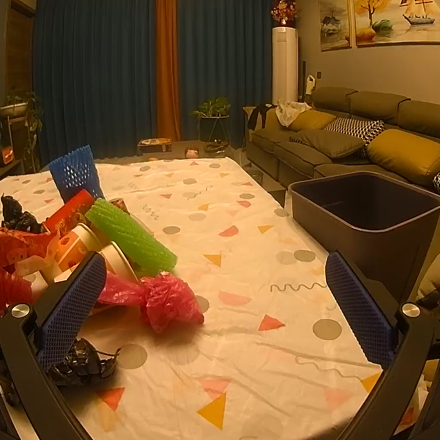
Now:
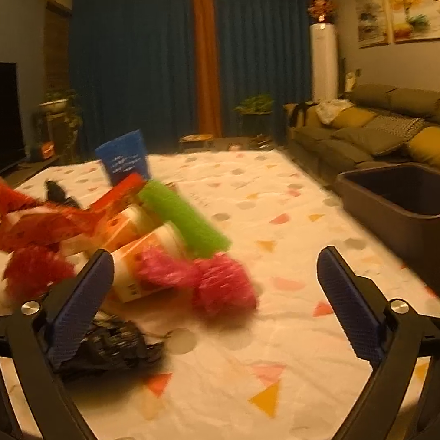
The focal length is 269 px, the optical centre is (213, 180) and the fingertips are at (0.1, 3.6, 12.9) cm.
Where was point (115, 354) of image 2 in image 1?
[69, 372]
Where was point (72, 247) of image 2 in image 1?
[27, 268]
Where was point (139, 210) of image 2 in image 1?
[87, 230]
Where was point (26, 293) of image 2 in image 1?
out of view
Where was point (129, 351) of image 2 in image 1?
[82, 368]
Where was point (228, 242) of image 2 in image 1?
[173, 259]
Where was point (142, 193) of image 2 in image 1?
[89, 213]
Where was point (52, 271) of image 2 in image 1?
[10, 291]
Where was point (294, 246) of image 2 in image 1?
[243, 259]
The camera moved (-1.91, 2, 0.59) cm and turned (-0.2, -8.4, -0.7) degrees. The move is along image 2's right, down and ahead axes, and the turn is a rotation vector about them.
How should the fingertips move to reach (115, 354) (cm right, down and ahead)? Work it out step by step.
Same point in image 1: (69, 372)
Lens distortion: too large to triangulate
Depth by eye ≈ 15.4 cm
Right of the camera ≈ -7.1 cm
Down from the camera ≈ 12.5 cm
Offset = (right, down, depth) − fingertips = (-7.1, 12.5, 15.4) − (0.1, 3.6, 12.9) = (-7.2, 8.9, 2.5) cm
Between the fingers? no
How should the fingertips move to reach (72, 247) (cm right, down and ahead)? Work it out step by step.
Same point in image 1: (27, 268)
Lens distortion: too large to triangulate
Depth by eye ≈ 23.6 cm
Right of the camera ≈ -14.1 cm
Down from the camera ≈ 6.7 cm
Offset = (right, down, depth) − fingertips = (-14.1, 6.7, 23.6) − (0.1, 3.6, 12.9) = (-14.2, 3.1, 10.7) cm
Between the fingers? no
